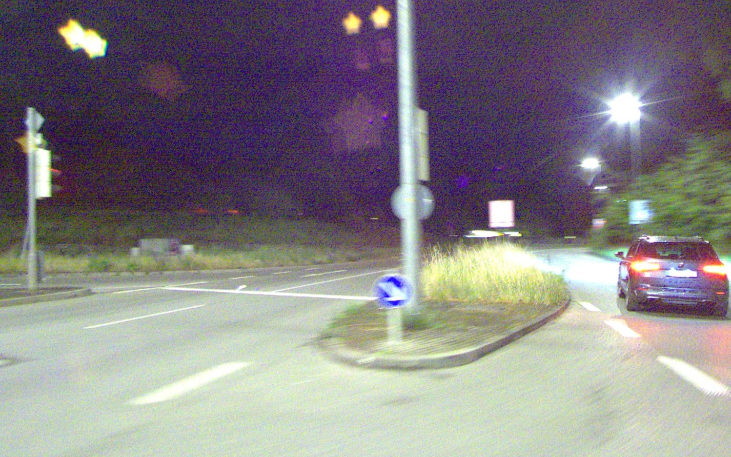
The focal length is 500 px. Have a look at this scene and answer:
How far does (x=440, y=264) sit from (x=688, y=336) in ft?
21.0

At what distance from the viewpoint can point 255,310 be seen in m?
9.88

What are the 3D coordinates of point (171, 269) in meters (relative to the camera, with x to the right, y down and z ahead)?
(-7.48, 1.51, 19.57)

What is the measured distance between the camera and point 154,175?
108ft

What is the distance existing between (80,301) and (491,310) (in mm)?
8274

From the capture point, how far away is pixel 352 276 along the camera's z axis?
1766 cm

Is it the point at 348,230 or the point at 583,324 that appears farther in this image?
the point at 348,230

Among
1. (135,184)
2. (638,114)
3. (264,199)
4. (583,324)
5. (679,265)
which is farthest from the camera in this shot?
(638,114)

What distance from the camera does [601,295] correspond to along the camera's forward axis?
12.6 metres

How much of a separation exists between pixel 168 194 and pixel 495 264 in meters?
27.9

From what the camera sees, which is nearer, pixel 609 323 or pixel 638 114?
pixel 609 323

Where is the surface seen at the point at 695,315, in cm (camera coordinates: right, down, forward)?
(629, 160, 956)

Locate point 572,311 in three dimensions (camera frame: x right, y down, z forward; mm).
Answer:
(4052, 1564, 9863)

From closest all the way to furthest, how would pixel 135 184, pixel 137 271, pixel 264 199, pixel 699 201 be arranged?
pixel 137 271
pixel 699 201
pixel 135 184
pixel 264 199

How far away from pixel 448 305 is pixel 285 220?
91.3 ft

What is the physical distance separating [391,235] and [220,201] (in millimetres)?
21962

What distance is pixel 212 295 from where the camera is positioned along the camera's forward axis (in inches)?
465

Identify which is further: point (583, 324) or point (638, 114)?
point (638, 114)

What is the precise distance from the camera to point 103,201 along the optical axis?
32416 millimetres

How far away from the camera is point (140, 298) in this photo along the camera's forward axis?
36.6 ft

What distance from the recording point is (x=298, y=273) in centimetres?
1866

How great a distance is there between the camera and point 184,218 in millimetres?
30849

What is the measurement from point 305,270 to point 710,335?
570 inches
